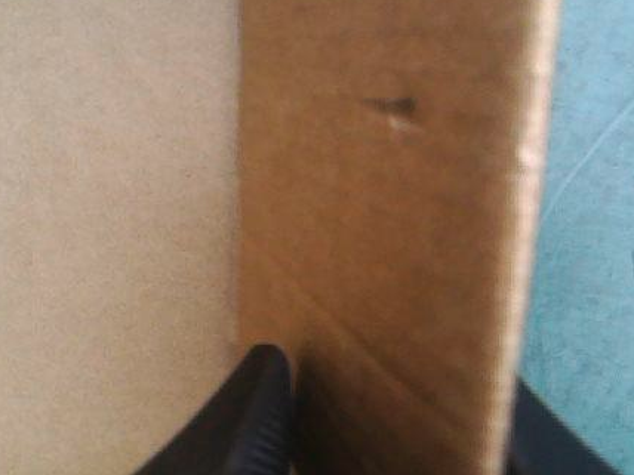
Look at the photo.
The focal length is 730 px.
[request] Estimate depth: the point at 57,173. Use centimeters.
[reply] 18 centimeters
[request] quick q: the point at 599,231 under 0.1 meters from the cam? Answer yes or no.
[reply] No
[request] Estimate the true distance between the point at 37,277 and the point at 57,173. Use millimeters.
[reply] 26 millimeters
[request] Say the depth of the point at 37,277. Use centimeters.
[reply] 18 centimeters
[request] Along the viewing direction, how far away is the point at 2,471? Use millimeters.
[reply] 191 millimeters
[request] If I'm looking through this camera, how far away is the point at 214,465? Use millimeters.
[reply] 84 millimeters
